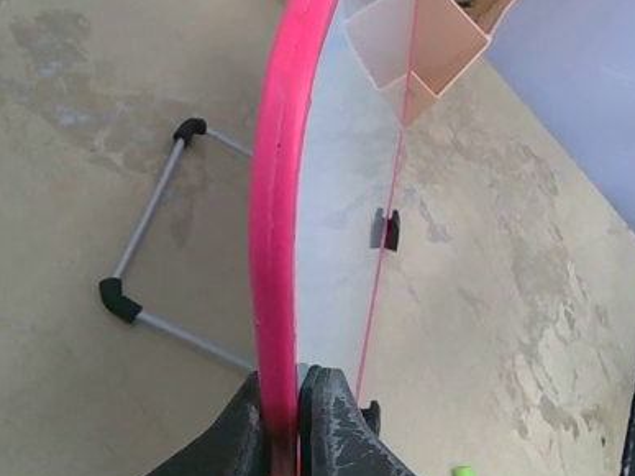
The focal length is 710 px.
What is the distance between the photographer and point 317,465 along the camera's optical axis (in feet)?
0.312

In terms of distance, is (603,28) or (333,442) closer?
(333,442)

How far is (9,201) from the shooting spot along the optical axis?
355mm

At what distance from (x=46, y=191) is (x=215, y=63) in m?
0.192

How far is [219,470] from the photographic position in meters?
0.092

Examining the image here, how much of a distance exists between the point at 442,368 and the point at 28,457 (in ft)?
0.953

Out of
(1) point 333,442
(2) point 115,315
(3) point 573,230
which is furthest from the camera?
(3) point 573,230

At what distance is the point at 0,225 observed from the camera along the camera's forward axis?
34.5 cm

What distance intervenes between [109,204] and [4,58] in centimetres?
10.2

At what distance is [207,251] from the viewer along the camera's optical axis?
0.419 m

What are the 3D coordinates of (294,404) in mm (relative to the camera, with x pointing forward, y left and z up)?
(118, 4, -28)

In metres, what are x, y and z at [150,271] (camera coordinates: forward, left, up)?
(0.386, 0.091, -0.019)

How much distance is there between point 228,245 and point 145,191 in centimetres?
5.9

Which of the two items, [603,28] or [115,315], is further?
[603,28]

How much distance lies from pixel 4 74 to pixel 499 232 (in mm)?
437

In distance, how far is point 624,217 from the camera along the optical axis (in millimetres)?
920

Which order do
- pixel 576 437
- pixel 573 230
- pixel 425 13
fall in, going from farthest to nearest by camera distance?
pixel 573 230 → pixel 425 13 → pixel 576 437

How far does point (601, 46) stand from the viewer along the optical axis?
32.99 inches

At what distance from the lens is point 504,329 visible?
0.572 meters

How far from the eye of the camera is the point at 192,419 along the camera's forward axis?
35.3 cm

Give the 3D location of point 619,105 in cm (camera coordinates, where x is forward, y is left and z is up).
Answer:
(86.0, -37.1, 16.2)

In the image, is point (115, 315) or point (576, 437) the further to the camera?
point (576, 437)

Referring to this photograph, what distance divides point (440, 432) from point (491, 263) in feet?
0.657
